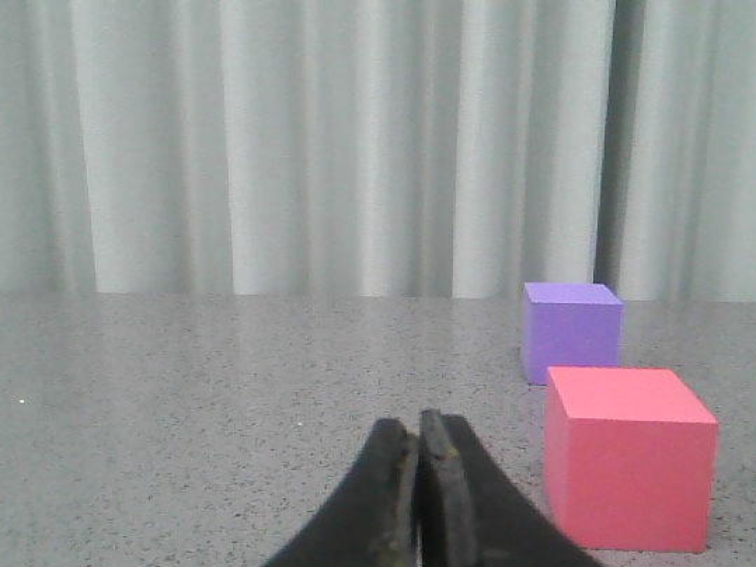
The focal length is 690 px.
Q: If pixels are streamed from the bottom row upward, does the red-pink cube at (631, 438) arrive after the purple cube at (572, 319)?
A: no
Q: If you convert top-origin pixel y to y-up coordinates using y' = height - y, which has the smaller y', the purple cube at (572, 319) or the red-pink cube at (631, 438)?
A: the red-pink cube
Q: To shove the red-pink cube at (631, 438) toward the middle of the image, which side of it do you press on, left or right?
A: right
